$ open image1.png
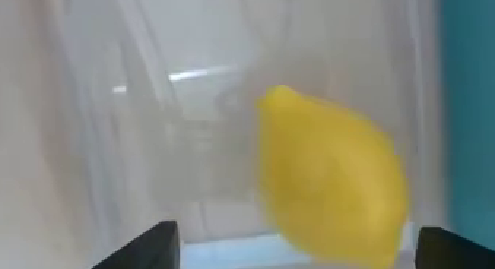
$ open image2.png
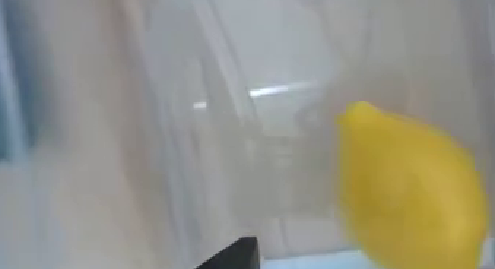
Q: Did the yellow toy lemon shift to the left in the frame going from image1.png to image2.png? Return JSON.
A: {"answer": "no"}
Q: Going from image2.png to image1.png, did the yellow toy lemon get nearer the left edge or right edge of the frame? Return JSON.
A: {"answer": "left edge"}
